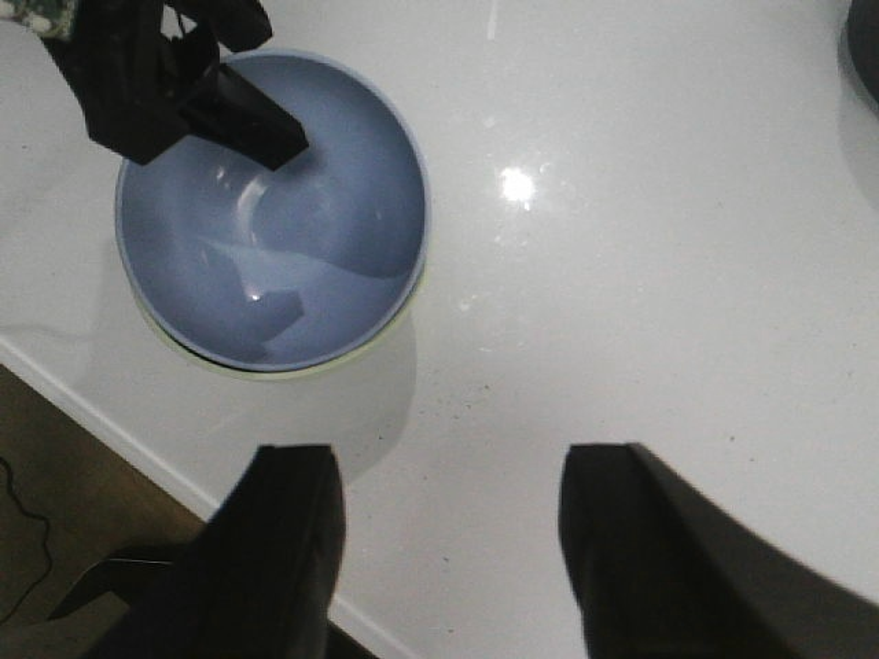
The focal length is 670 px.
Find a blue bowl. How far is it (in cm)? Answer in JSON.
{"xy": [267, 271], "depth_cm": 34.3}
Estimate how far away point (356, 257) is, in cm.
33.8
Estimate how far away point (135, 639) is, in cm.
7.2
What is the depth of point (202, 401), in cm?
33.6
